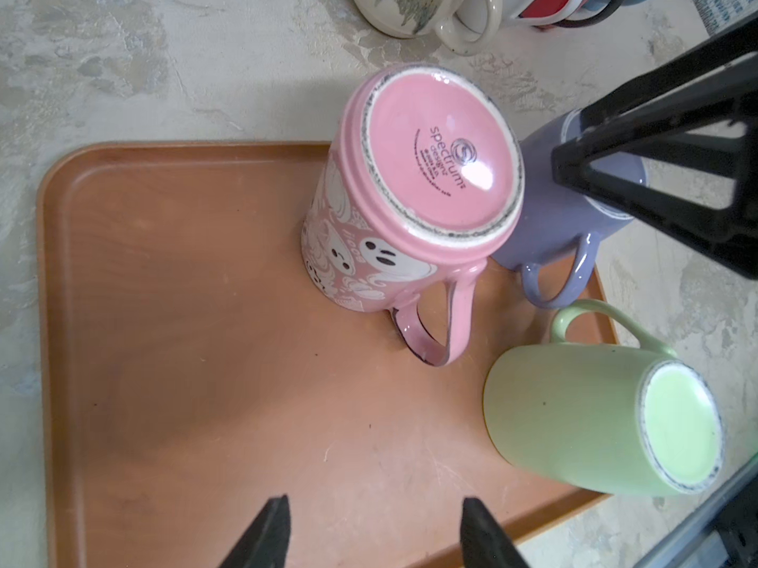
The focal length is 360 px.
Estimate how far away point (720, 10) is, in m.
0.514
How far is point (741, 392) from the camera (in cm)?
35.1
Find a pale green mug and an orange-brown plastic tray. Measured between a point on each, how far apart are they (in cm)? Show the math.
Pale green mug: at (575, 414), depth: about 18.9 cm
Orange-brown plastic tray: at (194, 360), depth: about 20.4 cm
Difference in the image plane: about 21.1 cm
Depth difference = 20.4 - 18.9 = 1.5 cm
Distance = sqrt(difference in the image plane^2 + depth difference^2) = sqrt(21.1^2 + 1.5^2) = 21.2 cm
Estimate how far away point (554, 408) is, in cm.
20.0
